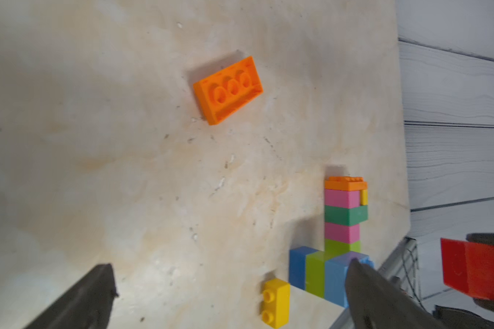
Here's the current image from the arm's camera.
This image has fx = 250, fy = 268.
Measuring each object's horizontal distance from the right edge of the image, which is closer, the orange brick at column 232, row 87 or the small red lego brick at column 475, row 263?
the small red lego brick
If the small red lego brick at column 475, row 263 were pushed toward the right edge of the photo, would it get horizontally farther from the orange brick at column 232, row 87?
yes
Ranking the objects by how close they appear to the image's bottom edge, closest first, does the small red lego brick at column 475, row 263 rank above the orange brick at column 232, row 87?
yes
If a level laser beam moves downward across the image from its top, which of the orange brick at column 232, row 87 or the small red lego brick at column 475, row 263 does it cross first?
the orange brick
